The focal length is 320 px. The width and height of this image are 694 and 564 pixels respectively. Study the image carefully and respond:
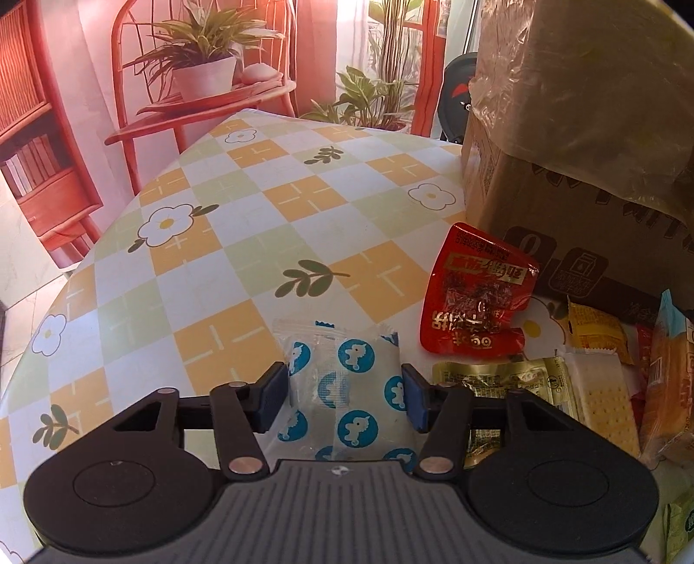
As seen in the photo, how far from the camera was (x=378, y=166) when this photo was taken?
308mm

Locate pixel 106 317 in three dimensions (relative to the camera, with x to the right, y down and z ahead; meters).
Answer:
(-0.168, 0.017, 0.188)

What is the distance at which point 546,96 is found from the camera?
109mm

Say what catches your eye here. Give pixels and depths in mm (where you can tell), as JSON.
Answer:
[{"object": "red-chair backdrop", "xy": [195, 87], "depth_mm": 543}, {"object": "red packet", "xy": [475, 295], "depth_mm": 185}, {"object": "taped cardboard box", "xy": [586, 130], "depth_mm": 111}, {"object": "yellow packet", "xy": [597, 332], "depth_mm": 171}, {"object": "gold packet", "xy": [499, 382], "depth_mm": 160}, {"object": "orange-wrapped snack", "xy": [668, 382]}]

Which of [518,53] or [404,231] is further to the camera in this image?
[404,231]

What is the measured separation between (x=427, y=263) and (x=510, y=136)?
108 millimetres

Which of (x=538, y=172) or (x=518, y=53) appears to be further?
(x=538, y=172)

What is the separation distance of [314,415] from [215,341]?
0.09 meters

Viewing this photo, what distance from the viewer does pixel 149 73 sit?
0.46 m

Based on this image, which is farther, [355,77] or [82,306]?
[355,77]

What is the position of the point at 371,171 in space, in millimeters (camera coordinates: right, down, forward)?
(30, -120, 301)

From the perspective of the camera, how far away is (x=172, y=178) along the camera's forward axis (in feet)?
0.99

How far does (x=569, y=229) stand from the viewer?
15.6 cm

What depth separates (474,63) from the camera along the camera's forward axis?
0.92 metres

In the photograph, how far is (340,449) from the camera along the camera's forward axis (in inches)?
4.63

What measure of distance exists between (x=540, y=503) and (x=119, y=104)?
78.8cm

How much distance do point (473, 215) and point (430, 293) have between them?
0.07 metres

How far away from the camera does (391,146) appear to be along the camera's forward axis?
0.34 meters
